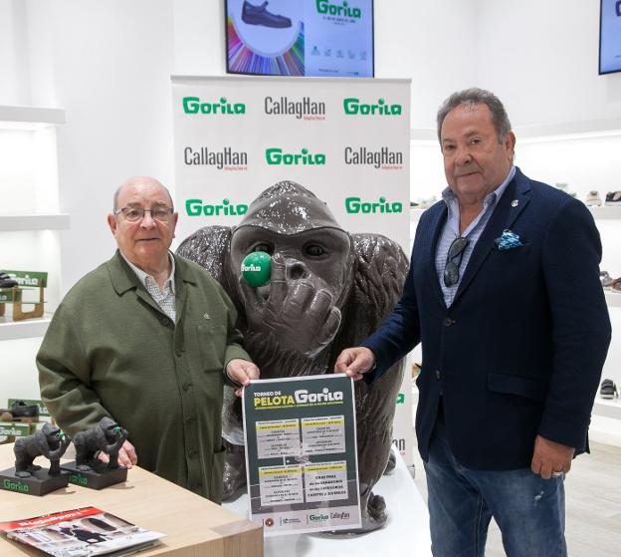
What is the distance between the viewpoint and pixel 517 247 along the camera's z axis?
1.89 meters

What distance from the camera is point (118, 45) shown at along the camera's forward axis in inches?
179

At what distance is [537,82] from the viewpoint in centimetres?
631

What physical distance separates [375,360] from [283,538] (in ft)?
2.96

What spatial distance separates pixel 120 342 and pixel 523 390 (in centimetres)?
104

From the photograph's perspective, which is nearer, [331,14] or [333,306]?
[333,306]

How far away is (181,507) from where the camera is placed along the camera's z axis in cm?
157

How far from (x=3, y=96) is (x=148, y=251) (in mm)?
2920

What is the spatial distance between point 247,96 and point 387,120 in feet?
2.39

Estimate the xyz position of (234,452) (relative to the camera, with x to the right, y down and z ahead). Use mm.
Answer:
(-282, 646, 2930)

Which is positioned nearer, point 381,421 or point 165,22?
point 381,421

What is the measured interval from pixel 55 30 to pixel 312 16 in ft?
7.46

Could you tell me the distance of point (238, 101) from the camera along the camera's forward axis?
377cm

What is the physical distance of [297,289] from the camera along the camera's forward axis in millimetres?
2361

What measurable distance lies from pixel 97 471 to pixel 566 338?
3.63 ft

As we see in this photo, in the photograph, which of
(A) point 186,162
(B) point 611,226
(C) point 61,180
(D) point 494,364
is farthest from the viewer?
(B) point 611,226

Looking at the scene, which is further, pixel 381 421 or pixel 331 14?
pixel 331 14

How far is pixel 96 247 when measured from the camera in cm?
458

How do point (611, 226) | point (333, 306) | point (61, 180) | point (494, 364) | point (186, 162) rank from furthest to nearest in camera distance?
1. point (611, 226)
2. point (61, 180)
3. point (186, 162)
4. point (333, 306)
5. point (494, 364)

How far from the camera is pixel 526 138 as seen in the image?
6016 mm

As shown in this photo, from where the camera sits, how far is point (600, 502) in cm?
434

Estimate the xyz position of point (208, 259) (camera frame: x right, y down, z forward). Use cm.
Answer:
(-35, -6, 270)

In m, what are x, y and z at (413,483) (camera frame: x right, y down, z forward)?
(0.43, 0.85, 3.29)
